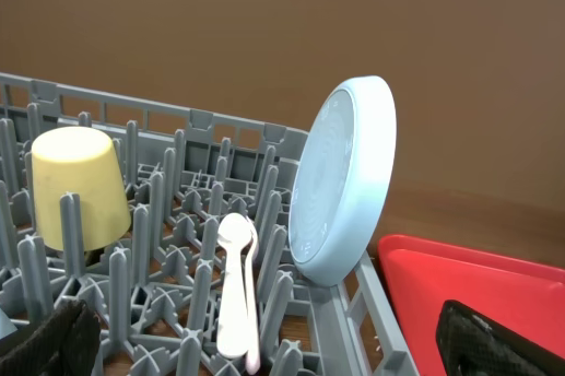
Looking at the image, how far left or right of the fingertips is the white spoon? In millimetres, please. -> left: 26 millimeters
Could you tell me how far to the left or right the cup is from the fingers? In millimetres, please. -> left: 139 millimeters
